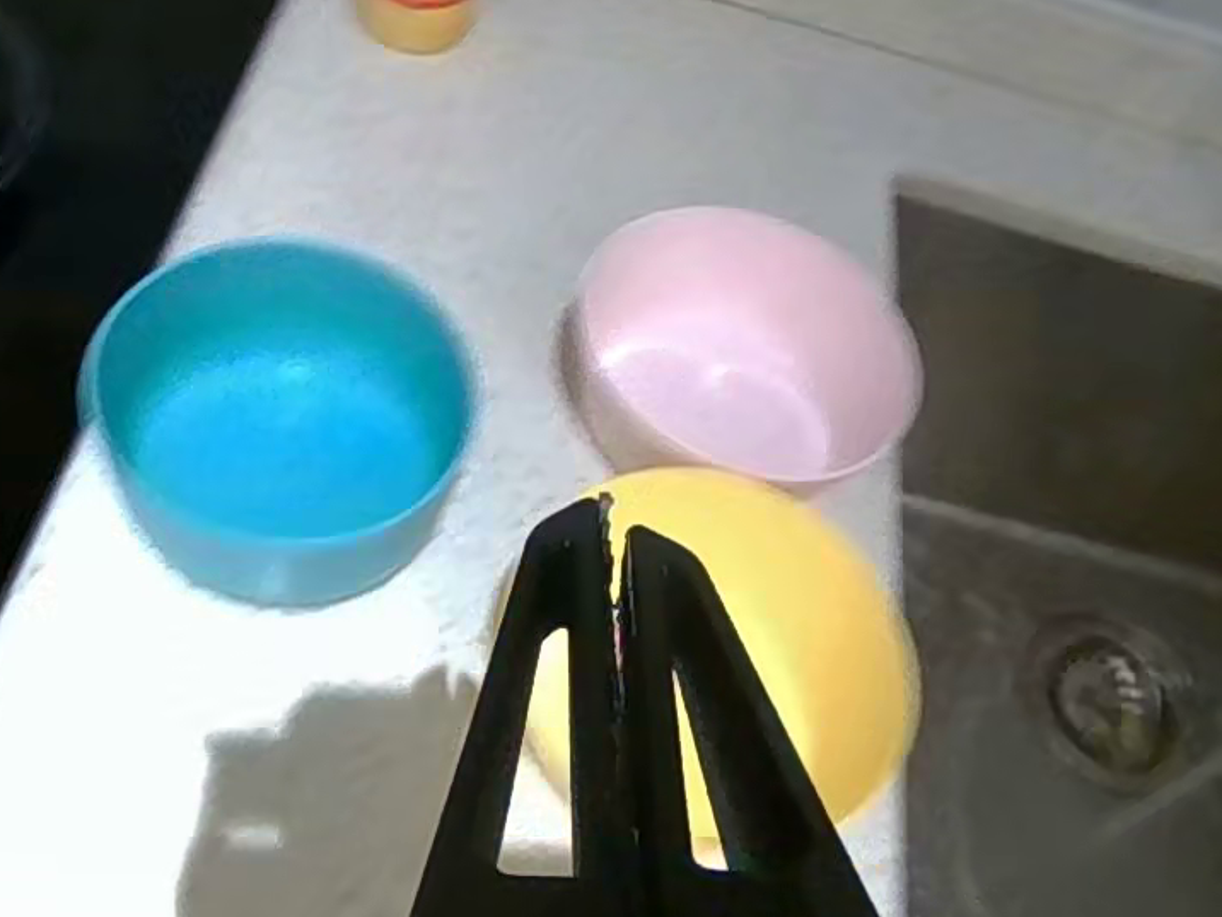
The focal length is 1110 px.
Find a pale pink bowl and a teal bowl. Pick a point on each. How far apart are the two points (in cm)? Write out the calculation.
Pale pink bowl: at (746, 349), depth: about 42.0 cm
Teal bowl: at (277, 395), depth: about 36.4 cm
Difference in the image plane: about 17.0 cm
Depth difference = 42.0 - 36.4 = 5.6 cm
Total distance = sqrt(difference in the image plane^2 + depth difference^2) = sqrt(17.0^2 + 5.6^2) = 17.9 cm
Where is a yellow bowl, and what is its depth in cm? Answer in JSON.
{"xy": [801, 588], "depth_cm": 33.7}
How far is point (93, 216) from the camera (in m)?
0.39
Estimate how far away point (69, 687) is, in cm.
31.1
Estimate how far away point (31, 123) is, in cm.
40.7
